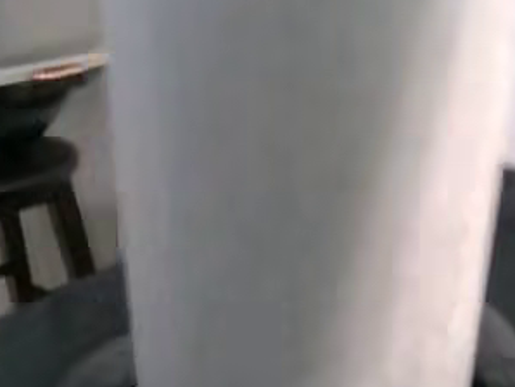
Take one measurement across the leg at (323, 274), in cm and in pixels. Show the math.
Physical size ≈ 3.1 cm
Endpoints: (127, 274), (486, 274)
Apparent size = 486 - 127 = 359 px
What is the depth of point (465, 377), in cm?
6.2
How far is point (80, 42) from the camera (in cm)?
69.2
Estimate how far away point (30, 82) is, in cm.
60.0
